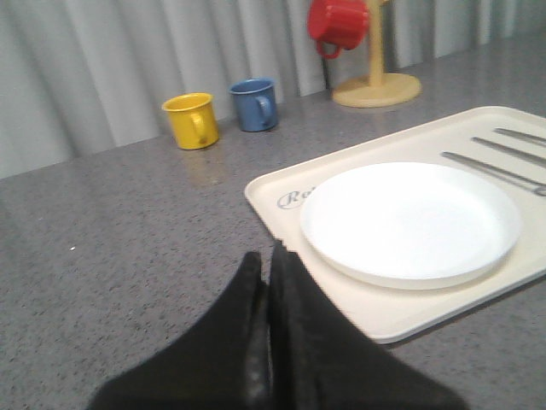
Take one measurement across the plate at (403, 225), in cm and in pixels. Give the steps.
Real size ≈ 18.0 cm
Opposite edges: (300, 225), (520, 225)
Apparent size = 520 - 300 = 220 px
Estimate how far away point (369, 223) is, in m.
0.399
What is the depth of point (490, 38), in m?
0.890
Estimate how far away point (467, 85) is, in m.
0.696
